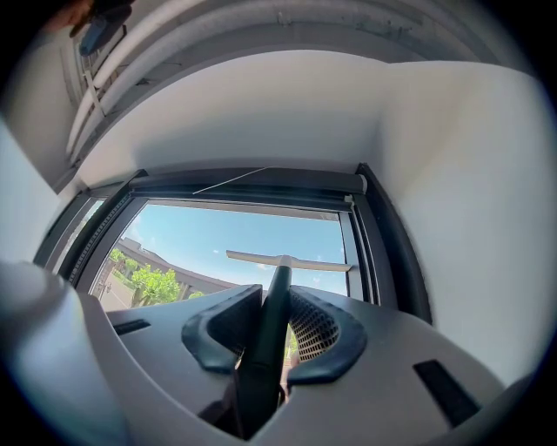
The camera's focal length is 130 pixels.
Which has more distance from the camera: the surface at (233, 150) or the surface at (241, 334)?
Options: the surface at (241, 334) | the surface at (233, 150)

the surface at (233, 150)

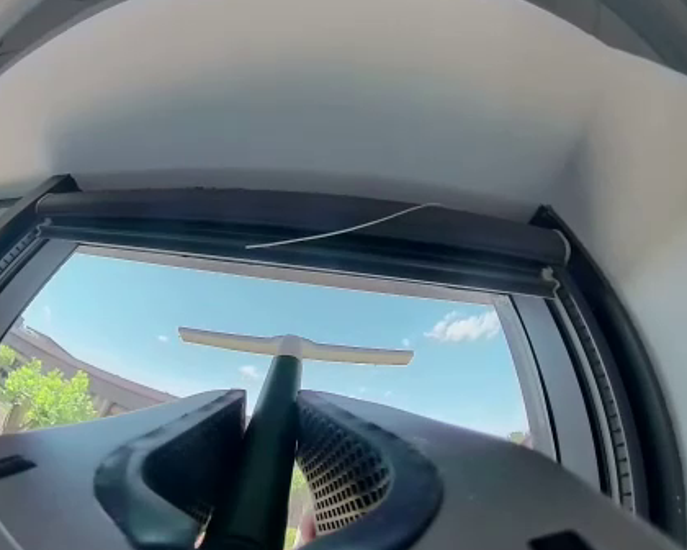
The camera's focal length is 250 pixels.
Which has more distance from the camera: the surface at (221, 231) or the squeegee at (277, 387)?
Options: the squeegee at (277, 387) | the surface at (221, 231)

the surface at (221, 231)

